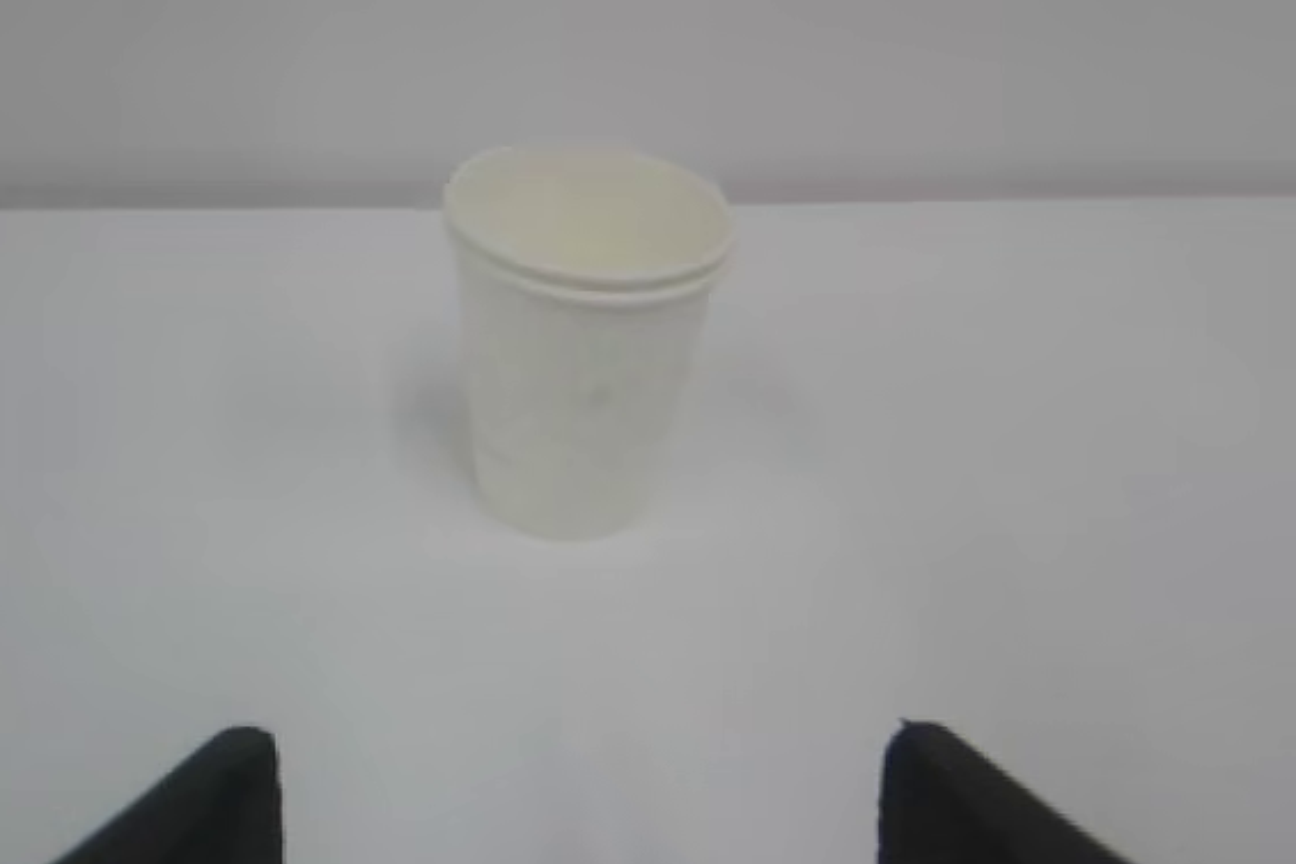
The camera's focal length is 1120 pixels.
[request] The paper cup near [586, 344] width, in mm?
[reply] 63 millimetres or so.
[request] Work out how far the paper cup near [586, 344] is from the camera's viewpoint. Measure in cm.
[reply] About 27.1 centimetres.
